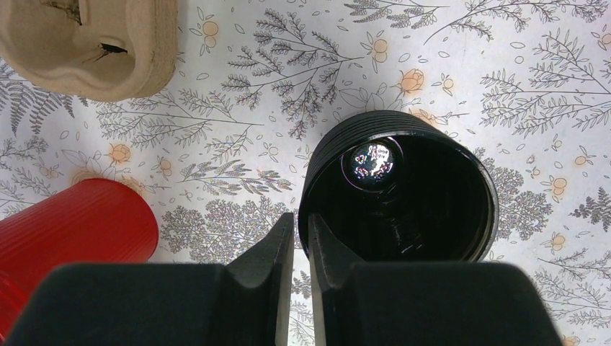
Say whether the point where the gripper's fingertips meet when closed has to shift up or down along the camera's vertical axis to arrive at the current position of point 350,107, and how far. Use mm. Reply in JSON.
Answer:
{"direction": "up", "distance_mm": 78}

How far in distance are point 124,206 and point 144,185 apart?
2.8cm

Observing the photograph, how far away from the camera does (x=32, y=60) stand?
200 mm

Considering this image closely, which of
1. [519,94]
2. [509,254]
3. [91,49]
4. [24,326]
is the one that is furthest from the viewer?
[509,254]

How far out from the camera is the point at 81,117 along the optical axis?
285 mm

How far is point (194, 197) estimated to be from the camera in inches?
12.03

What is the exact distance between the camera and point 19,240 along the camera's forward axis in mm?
207

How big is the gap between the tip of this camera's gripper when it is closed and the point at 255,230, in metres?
0.175

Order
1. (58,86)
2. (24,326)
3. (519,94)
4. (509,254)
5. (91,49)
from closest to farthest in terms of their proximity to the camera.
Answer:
(24,326) → (58,86) → (91,49) → (519,94) → (509,254)

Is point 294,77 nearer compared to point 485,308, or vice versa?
point 485,308

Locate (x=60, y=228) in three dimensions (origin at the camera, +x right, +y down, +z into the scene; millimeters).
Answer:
(-185, 39, 230)

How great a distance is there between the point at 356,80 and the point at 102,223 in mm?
245

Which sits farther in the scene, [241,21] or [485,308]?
[241,21]

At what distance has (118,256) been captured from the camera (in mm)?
263

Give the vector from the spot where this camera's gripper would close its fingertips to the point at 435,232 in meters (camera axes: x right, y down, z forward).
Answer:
(0.076, 0.013, 0.028)

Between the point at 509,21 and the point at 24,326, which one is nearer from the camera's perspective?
the point at 24,326

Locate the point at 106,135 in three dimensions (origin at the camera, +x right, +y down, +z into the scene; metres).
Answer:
(-0.189, -0.039, 0.290)

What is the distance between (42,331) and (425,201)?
7.65 inches

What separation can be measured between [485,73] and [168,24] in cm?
24.0

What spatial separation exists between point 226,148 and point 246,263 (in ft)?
0.705

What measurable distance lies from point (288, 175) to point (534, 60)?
22.2 cm

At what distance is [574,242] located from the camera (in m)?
0.293

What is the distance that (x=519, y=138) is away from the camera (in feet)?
0.864

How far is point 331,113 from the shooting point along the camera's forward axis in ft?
0.878

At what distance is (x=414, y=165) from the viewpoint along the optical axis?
0.713ft

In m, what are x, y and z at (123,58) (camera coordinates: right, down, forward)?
(-0.134, -0.086, 0.224)

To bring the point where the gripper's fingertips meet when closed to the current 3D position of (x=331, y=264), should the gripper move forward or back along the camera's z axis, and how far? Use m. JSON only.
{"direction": "back", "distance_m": 0.067}
